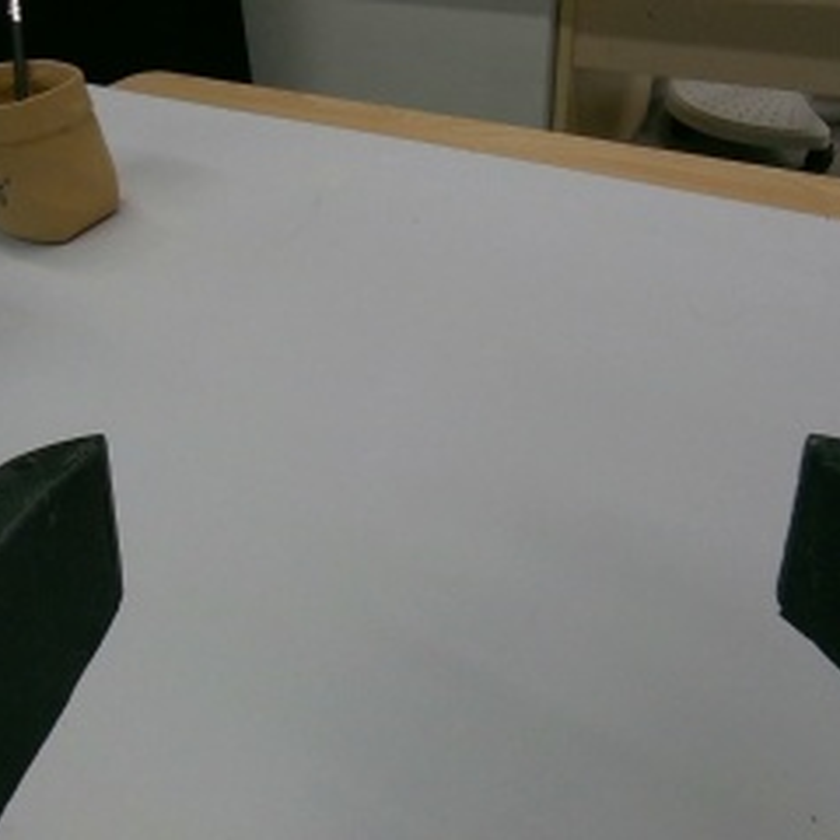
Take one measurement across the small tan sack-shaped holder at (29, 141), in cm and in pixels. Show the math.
True size ≈ 10.1 cm
Edge pixels: (2, 65), (60, 238)
Apparent size = √((60 - 2)² + (238 - 65)²) = 182 px
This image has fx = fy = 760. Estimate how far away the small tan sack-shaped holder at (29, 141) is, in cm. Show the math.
Depth = focal length × true size / apparent size = 760 × 10.1 / 182 = 42.2 cm
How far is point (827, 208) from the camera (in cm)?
42.2
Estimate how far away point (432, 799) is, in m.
0.186
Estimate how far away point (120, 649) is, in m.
0.225
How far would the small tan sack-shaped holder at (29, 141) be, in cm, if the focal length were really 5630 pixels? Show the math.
Depth = focal length × true size / apparent size = 5630 × 10.1 / 182 = 312.4 cm
